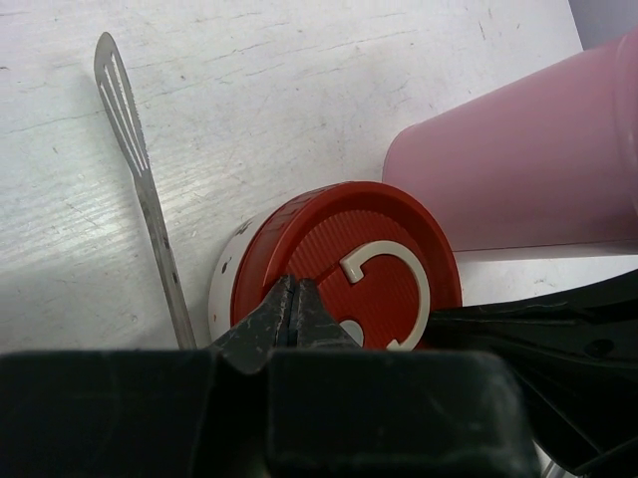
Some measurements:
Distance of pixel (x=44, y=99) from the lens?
About 16.5 cm

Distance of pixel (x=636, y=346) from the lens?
About 11.6 cm

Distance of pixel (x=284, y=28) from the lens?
About 23.2 cm

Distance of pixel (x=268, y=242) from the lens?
About 15.0 cm

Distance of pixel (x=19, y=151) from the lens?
About 15.9 cm

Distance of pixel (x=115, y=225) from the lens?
About 17.6 cm

